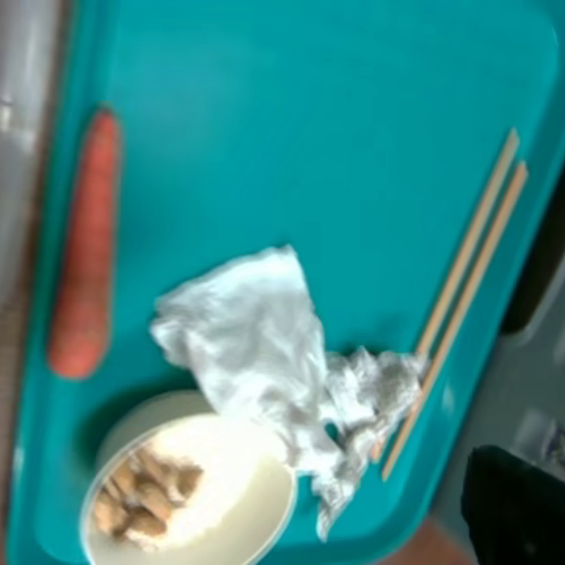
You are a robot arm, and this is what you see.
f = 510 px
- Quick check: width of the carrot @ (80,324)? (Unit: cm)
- roughly 2.3 centimetres
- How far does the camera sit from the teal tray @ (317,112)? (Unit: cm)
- Close to 27.2 centimetres.
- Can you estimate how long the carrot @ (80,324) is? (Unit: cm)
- About 12.6 centimetres, I think.
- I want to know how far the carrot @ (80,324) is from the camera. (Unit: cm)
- Roughly 23.9 centimetres.
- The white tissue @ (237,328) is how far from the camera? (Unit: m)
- The camera is 0.256 metres from the white tissue @ (237,328).
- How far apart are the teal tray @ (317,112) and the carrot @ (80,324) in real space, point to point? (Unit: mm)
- It comes to 164 millimetres.
